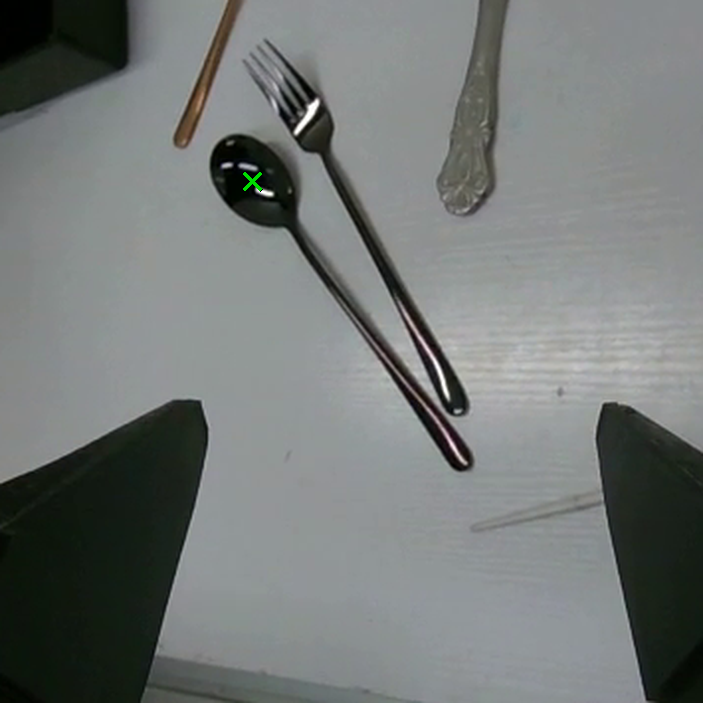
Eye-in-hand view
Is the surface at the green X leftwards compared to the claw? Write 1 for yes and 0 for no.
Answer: 1
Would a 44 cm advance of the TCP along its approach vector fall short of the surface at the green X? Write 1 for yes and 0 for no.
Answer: 0
